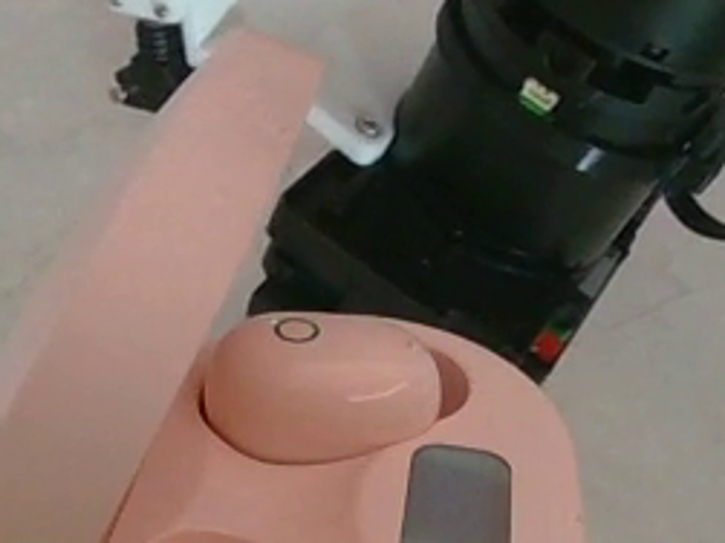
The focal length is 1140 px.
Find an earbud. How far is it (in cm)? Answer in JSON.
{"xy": [322, 388], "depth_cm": 9.7}
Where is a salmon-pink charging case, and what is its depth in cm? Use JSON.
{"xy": [284, 541], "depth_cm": 8.7}
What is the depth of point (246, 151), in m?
0.08
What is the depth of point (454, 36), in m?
0.23
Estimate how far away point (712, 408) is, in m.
0.38
